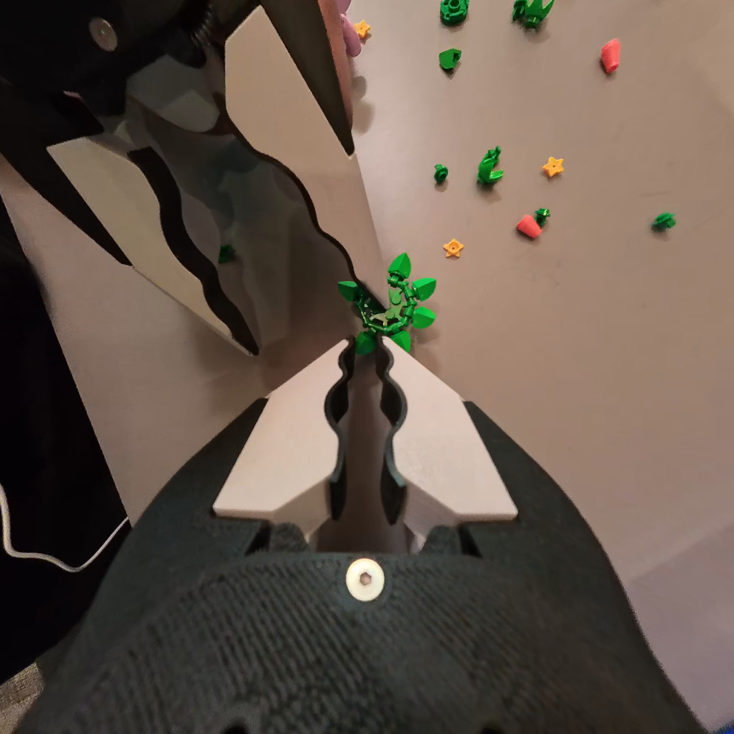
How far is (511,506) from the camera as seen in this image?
6.5cm

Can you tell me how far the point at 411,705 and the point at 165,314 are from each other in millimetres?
213

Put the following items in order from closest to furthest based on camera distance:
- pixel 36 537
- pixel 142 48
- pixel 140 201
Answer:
1. pixel 142 48
2. pixel 140 201
3. pixel 36 537

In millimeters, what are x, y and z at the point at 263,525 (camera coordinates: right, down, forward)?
(-21, 32, 62)

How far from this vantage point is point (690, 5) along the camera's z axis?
0.521 ft

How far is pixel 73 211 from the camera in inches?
4.25

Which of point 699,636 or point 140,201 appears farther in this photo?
point 699,636

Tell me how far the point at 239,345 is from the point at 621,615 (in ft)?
0.510

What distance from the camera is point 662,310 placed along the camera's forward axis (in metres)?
0.149

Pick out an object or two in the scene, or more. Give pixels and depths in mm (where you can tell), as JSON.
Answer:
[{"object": "green leafy ring", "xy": [393, 307]}, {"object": "table", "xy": [556, 357], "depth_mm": 155}]

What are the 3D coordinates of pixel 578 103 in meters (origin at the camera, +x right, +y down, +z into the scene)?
(0.112, -0.140, 0.163)

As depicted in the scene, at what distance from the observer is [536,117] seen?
16.6 centimetres

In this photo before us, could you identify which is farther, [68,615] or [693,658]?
[68,615]

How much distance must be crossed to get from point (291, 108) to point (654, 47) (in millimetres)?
204

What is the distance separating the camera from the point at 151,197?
4.20 inches

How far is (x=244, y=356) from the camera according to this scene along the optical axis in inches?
7.09

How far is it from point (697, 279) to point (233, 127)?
0.688ft

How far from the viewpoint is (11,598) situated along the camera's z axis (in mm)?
166
